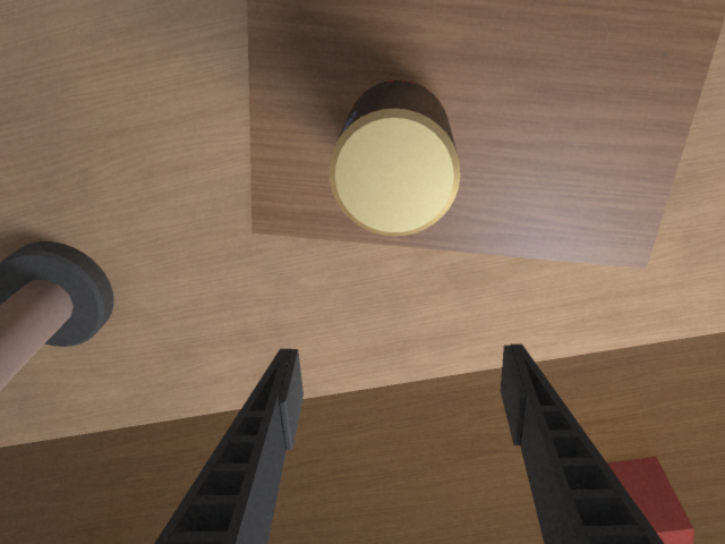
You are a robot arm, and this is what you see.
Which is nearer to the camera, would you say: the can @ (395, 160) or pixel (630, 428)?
It's the can @ (395, 160).

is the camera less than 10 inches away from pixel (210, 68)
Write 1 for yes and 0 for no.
0

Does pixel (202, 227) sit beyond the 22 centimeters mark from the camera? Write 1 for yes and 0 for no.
1

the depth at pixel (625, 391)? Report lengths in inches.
That's 53.0 inches.

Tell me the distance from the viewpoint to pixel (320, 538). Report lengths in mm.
Close to 1635 millimeters.

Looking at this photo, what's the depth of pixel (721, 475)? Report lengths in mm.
Estimated at 1438 millimeters.

